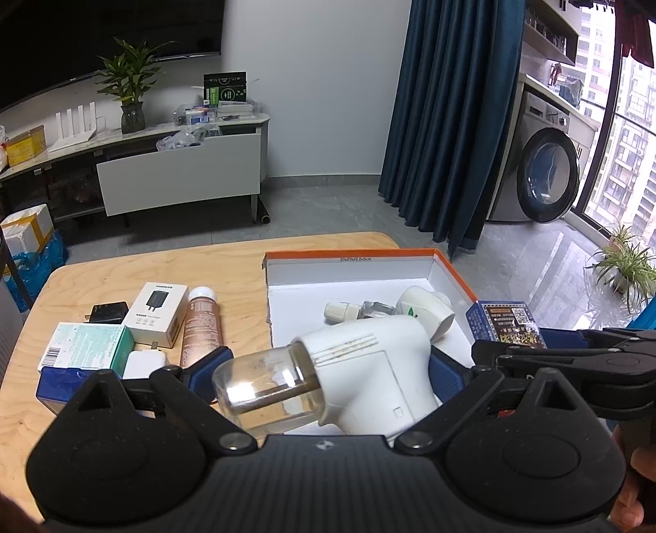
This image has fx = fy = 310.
nearer item, the white charger box located at 158,313 vs the small white block located at 143,364 - The small white block.
camera depth of the small black adapter located at 109,312 - 282 millimetres.
the teal carton located at 85,347 z distance from camera - 227 millimetres.
the small black adapter located at 109,312 to the teal carton located at 85,347 straight line - 63 millimetres.
